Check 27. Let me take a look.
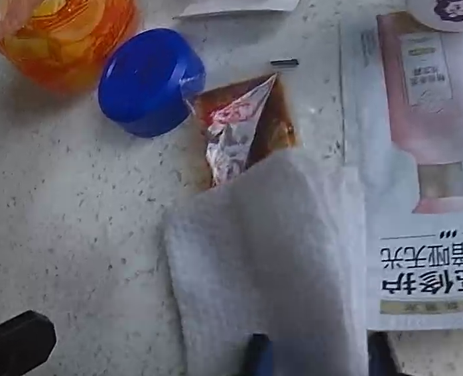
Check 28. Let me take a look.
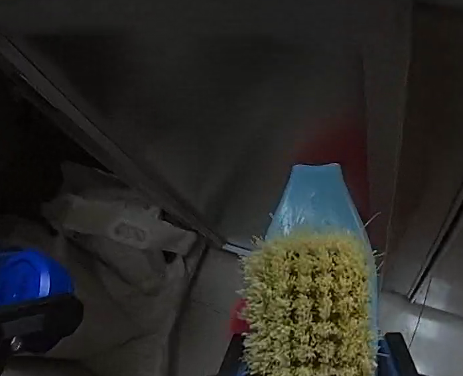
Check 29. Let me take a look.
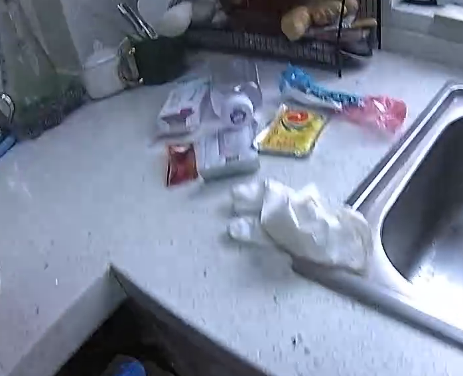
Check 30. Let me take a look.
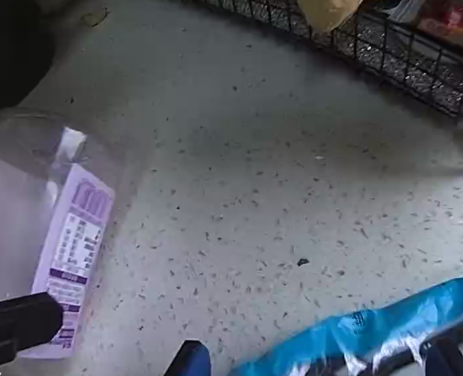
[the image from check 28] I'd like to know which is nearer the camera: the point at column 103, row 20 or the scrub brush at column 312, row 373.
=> scrub brush at column 312, row 373
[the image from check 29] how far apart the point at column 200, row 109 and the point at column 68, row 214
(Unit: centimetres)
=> 20.8
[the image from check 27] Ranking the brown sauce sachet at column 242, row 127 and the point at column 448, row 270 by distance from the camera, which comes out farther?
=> brown sauce sachet at column 242, row 127
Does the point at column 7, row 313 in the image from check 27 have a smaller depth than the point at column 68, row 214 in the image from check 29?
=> Yes
